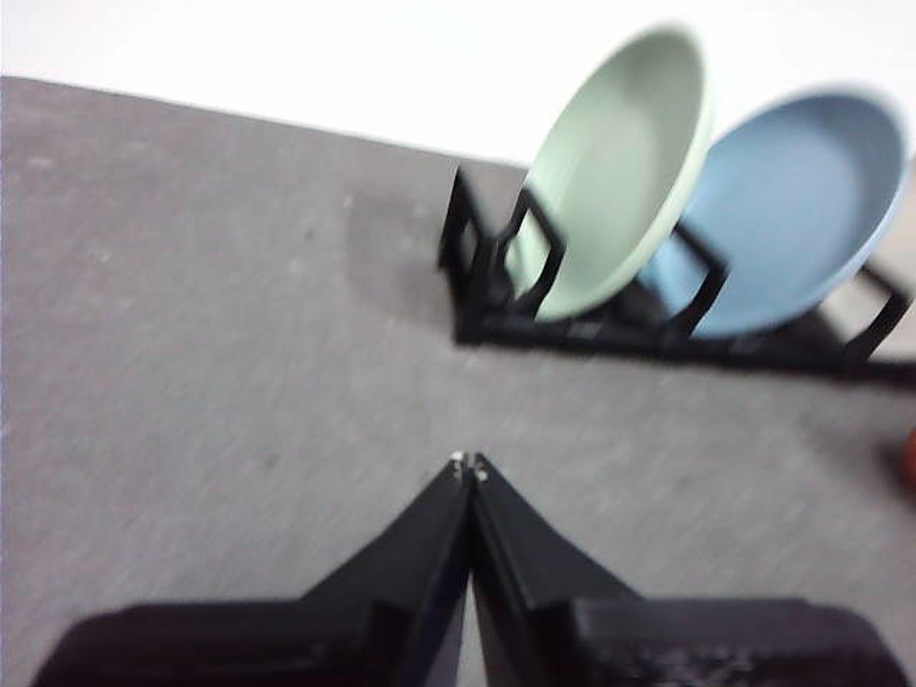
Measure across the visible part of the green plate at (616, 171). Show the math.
Physical size ≈ 19.6 cm
Opposite edges: (541, 320), (685, 32)
Size in the image = √((685 - 541)² + (320 - 32)²) = 322 px
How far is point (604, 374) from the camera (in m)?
0.437
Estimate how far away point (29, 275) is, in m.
0.381
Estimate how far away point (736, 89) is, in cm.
78.2
